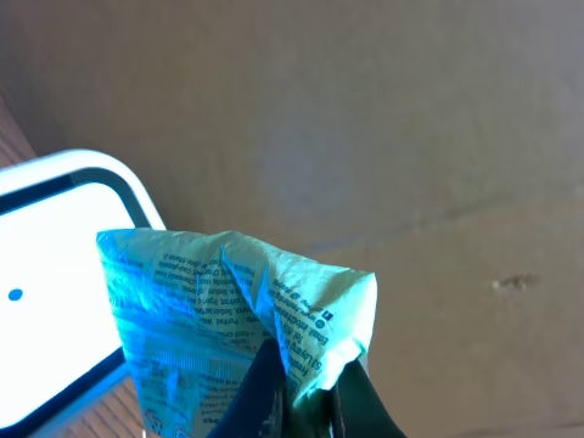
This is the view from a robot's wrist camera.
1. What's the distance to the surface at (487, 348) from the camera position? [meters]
0.207 meters
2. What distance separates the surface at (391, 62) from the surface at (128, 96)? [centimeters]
14.2 centimeters
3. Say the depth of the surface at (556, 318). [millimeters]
190 millimeters
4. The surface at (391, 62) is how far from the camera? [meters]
0.174 meters
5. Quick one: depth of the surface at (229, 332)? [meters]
0.102 meters
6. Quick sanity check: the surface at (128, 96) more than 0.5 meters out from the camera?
no
